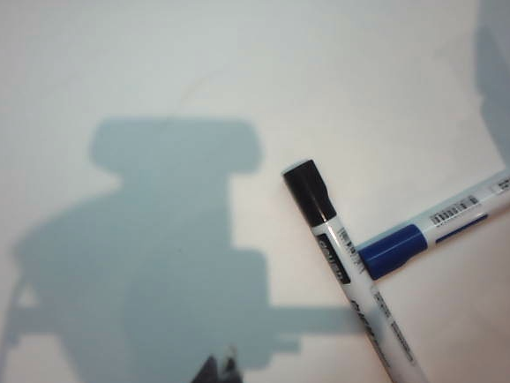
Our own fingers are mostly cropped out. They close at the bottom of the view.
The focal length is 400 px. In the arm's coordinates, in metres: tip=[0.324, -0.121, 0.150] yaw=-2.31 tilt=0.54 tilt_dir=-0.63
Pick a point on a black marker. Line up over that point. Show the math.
Black marker: pixel (357, 282)
Spot straight below the gripper: (255, 289)
Offset right in the image ≈ 0.051 m
Offset up in the image ≈ 0.008 m
Image right, in the arm's axes = (cos(yaw), sin(yaw)) = (cos(-2.31), sin(-2.31)) = (-0.674, -0.739)
Image up, in the arm's axes = (-sin(yaw), cos(yaw)) = (0.739, -0.674)
Move = offset right * image right + offset up * image up = 0.051 * (-0.674, -0.739) + 0.008 * (0.739, -0.674) = (-0.028, -0.043) m
New position = tip + move = (0.324, -0.121) + (-0.028, -0.043) = (0.296, -0.164) m
Distance to move = sqrt((-0.028)^2 + (-0.043)^2) = 0.051 m
Lined up before moving (within 0.02 m)? 0.051 >= 0.02, so no
